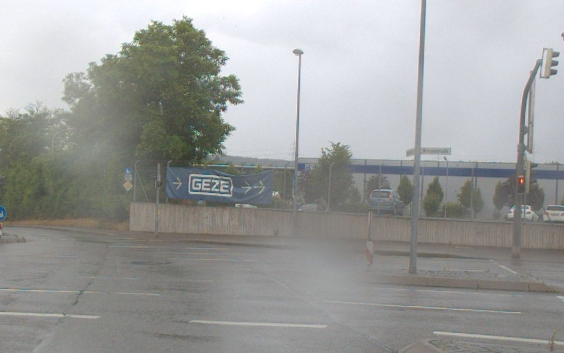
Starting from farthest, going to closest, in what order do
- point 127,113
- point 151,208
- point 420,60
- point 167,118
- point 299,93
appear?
point 127,113
point 167,118
point 151,208
point 299,93
point 420,60

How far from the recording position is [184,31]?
48.4 metres

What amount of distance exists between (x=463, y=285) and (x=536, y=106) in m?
16.3

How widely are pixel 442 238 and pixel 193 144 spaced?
19927 mm

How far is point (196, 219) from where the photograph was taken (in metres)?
43.6

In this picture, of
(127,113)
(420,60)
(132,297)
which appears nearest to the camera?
(132,297)

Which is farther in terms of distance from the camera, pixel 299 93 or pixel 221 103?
pixel 221 103

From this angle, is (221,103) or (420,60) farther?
(221,103)

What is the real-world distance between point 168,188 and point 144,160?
10401 millimetres

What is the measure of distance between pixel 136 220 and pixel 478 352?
1523 inches

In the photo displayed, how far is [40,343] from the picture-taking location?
31.0ft

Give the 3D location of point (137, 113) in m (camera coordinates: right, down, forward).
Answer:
(-8.17, -3.39, 49.86)

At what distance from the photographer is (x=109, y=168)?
55.7 meters

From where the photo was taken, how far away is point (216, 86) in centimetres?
5004

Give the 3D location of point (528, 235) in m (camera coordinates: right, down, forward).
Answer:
(9.41, 2.17, 34.56)

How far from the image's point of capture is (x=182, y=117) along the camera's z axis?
4790 cm

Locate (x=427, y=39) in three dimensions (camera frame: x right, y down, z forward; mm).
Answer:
(3243, -2930, 20258)

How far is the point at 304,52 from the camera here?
39.0 m

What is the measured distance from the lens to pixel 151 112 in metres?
48.7

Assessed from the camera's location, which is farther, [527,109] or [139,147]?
[139,147]

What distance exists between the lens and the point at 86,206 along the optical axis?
201ft

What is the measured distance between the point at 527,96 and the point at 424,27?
12.8 m

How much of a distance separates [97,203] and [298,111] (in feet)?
77.3
